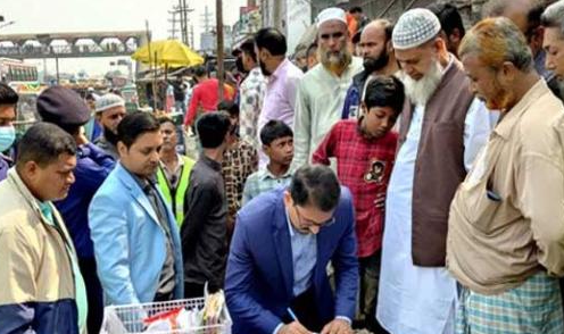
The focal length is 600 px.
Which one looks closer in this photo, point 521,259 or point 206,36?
point 521,259

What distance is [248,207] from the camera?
9.37ft

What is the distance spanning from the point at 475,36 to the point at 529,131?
423mm

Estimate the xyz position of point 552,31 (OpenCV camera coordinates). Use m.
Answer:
(1.18, -0.59, 2.71)

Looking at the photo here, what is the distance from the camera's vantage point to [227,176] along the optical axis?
14.2 feet

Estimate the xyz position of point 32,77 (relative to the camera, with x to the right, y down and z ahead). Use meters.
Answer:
(-14.98, -5.35, 35.23)

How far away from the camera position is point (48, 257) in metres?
2.31

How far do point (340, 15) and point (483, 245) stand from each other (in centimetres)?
233

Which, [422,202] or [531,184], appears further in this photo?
[422,202]

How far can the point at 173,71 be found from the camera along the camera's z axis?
23.1 m

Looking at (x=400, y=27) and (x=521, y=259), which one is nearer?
(x=521, y=259)

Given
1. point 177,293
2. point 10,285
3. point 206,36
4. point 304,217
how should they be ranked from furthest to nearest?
point 206,36
point 177,293
point 304,217
point 10,285

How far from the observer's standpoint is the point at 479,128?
9.08ft

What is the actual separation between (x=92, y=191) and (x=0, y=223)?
125 cm

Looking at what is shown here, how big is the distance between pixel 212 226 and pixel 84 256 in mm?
740

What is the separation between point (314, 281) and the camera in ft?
9.78

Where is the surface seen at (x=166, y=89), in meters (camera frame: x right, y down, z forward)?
(-3.75, -2.53, 19.38)

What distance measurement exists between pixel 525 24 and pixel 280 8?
14456 mm

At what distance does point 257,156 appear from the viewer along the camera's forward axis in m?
4.81

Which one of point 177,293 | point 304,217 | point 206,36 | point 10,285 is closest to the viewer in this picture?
point 10,285

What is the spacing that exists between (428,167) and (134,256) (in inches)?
57.5

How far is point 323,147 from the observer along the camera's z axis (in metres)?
3.56

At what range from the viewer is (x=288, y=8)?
28.0m
